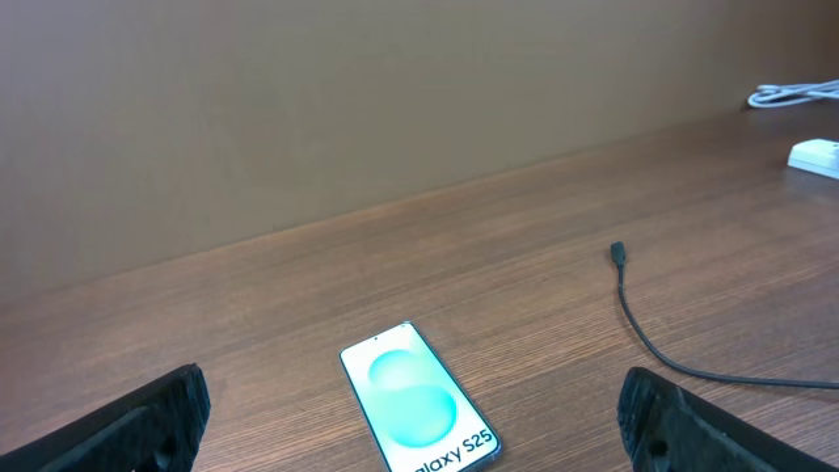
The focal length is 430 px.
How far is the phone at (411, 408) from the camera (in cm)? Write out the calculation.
Actual size ≈ 6.7 cm
Edges: (370, 427), (459, 387)
Apparent size = sqrt((459 - 370)^2 + (427 - 387)^2) = 98 px
Depth = focal length * actual size / apparent size = 430 * 6.7 / 98 = 29.4 cm
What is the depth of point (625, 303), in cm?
36.6
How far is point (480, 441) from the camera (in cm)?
26.6
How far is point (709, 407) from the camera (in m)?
0.073
